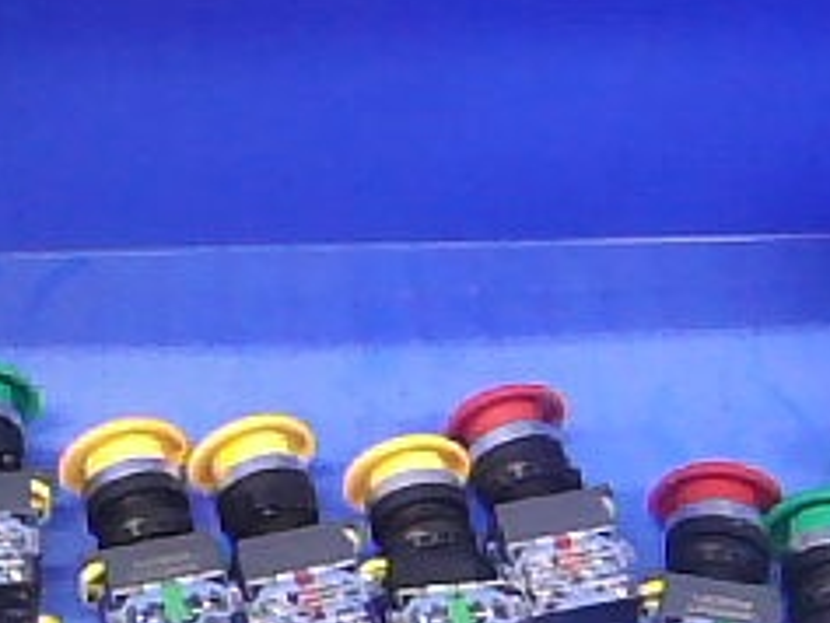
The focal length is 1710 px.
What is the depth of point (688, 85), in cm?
54.6
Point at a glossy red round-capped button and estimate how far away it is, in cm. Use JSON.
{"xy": [712, 477], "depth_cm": 48.9}
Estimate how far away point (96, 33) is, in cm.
51.3
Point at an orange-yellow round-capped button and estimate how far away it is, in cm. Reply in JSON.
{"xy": [271, 432], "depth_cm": 49.2}
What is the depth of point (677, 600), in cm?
46.3
